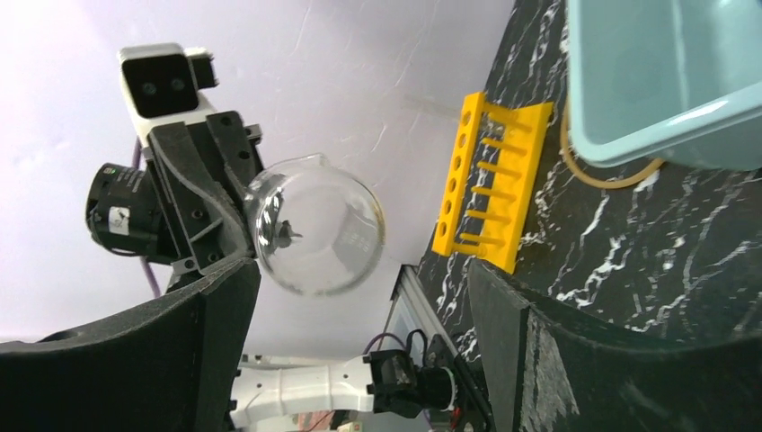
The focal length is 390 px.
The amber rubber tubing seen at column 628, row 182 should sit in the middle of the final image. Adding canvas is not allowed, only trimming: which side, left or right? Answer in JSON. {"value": "left"}
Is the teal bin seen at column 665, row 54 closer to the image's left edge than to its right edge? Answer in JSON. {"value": "no"}
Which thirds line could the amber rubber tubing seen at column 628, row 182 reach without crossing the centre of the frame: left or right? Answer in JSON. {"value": "right"}
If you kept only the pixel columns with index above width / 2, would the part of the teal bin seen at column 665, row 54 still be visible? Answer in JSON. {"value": "yes"}
